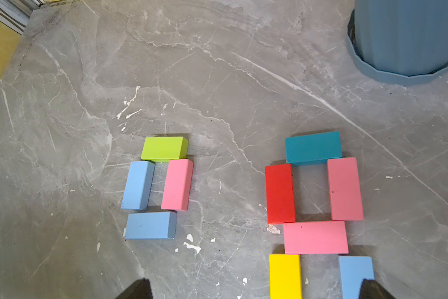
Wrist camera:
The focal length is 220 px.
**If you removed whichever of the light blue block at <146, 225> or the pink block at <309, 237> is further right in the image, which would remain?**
the light blue block

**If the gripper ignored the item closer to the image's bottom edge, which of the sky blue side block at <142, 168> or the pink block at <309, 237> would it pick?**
the sky blue side block

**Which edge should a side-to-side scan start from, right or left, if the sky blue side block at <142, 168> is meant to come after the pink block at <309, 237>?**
right

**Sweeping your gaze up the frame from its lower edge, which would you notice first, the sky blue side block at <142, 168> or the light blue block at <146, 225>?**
the light blue block

